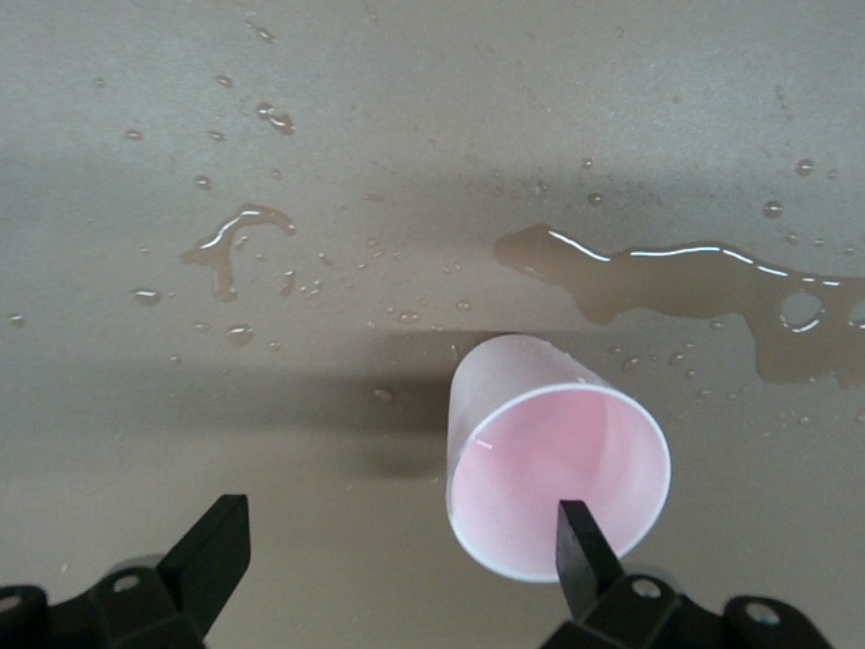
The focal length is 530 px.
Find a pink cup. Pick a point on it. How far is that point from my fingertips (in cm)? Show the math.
Where the fingertips would meet: pixel (403, 528), depth ≈ 16.4 cm
Pink cup: pixel (506, 399), depth ≈ 17.1 cm
Forward = object depth − fingertip depth = 17.1 − 16.4 = 0.7 cm
Right of the fingertips ≈ 3.3 cm
Down from the fingertips ≈ -4.0 cm
Straight-line distance = √(forward² + right² + down²) = √(0.7² + 3.3² + (-4.0)²) = 5.2 cm
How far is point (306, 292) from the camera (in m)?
0.234
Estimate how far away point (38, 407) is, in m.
0.242
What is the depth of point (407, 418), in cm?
25.8
